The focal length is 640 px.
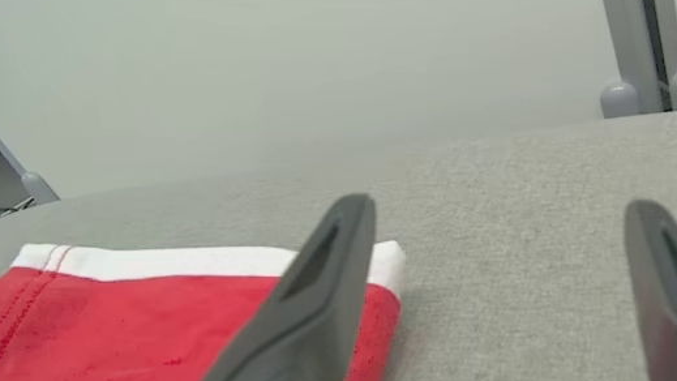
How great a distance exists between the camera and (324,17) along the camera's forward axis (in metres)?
0.725

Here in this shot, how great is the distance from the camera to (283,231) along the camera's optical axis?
0.381 meters

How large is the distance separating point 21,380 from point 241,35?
60.0 cm

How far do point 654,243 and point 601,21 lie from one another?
0.561 metres

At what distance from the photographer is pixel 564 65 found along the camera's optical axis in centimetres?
62.3

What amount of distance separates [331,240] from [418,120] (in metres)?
0.664

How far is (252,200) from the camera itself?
0.448m

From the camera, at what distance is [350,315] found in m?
0.091

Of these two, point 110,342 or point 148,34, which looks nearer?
point 110,342

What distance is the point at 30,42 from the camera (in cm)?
97.7

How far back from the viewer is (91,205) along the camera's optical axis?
58.6cm

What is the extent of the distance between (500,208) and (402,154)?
11.3cm

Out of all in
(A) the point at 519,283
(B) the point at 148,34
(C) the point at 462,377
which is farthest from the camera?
(B) the point at 148,34

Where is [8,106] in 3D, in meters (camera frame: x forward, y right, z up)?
(1.093, -0.480, 0.127)

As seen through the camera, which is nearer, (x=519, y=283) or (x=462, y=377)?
(x=462, y=377)

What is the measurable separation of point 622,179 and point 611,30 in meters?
0.355

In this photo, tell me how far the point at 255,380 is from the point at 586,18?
23.45 inches

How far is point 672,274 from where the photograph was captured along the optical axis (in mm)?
80

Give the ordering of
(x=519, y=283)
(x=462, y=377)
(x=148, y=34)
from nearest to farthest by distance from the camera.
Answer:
1. (x=462, y=377)
2. (x=519, y=283)
3. (x=148, y=34)

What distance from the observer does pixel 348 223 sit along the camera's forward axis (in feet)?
0.326

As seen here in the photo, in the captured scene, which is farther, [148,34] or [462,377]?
[148,34]

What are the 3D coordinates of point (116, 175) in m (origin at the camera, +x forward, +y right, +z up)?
(1.079, -0.326, 0.024)

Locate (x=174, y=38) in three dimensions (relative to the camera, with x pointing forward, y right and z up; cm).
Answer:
(85.0, -19.4, 18.6)
